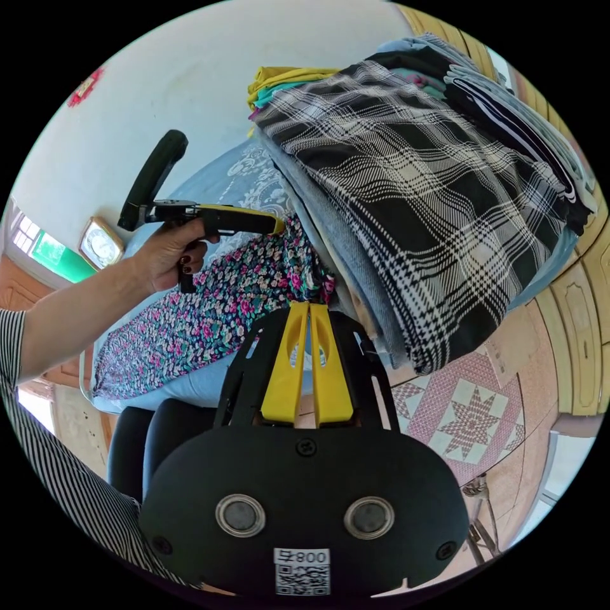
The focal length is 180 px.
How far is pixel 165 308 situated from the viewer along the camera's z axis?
1.089 feet

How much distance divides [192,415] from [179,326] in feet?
0.58

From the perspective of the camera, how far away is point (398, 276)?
94 mm

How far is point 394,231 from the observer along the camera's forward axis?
0.10 meters

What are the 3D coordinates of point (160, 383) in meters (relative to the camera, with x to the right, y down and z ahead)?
(-0.298, 0.143, 0.282)

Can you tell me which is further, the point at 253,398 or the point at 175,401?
the point at 175,401

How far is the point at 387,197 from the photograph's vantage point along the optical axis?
107 mm

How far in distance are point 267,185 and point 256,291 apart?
0.949ft

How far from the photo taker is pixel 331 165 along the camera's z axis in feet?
0.39

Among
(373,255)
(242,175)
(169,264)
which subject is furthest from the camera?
(242,175)

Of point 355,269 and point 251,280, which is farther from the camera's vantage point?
point 251,280

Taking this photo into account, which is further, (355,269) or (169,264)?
(169,264)

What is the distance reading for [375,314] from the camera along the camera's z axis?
0.406 ft

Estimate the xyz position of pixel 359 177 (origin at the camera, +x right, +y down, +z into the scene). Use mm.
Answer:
(41, -103, 111)

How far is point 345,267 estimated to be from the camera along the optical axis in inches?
6.02

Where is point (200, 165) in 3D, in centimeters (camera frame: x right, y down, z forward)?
(-51.9, -72.8, 61.5)

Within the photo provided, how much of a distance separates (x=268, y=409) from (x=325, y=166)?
170 millimetres

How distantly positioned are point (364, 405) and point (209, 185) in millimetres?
767

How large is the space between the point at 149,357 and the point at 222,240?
1.026ft

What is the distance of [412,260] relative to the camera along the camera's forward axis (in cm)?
9.1

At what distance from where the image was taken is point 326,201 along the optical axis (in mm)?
130

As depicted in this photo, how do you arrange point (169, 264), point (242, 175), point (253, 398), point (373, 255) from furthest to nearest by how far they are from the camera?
point (242, 175) > point (169, 264) > point (373, 255) > point (253, 398)

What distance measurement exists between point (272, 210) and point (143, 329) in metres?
0.42
